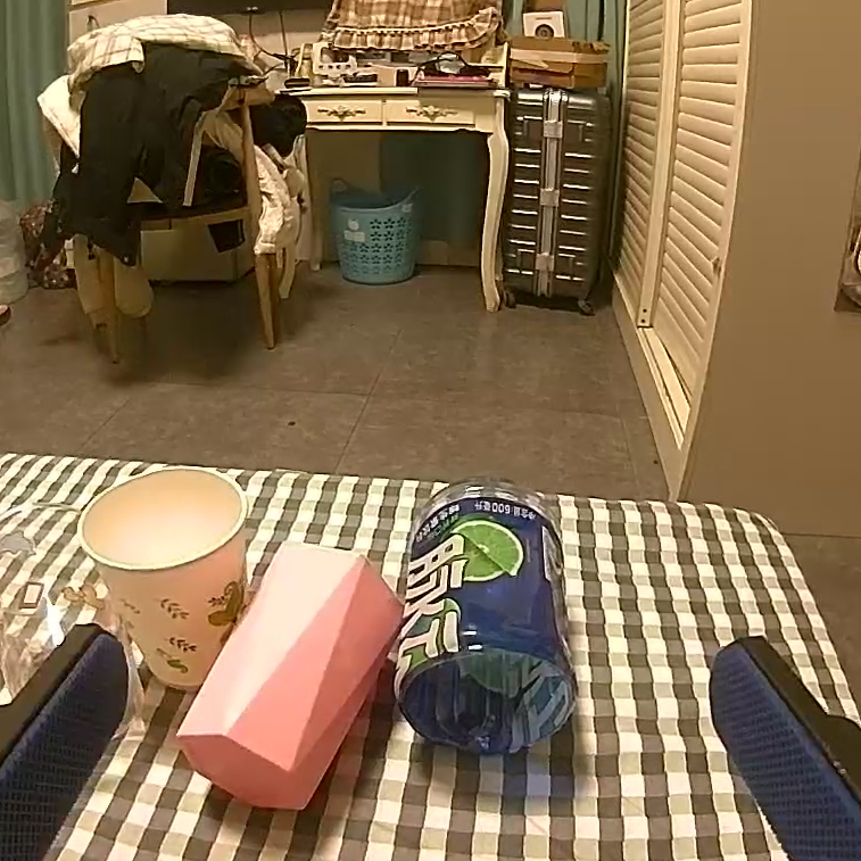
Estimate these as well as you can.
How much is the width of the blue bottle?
Around 62 millimetres
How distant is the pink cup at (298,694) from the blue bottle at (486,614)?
Around 71 millimetres
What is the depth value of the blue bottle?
Around 239 millimetres
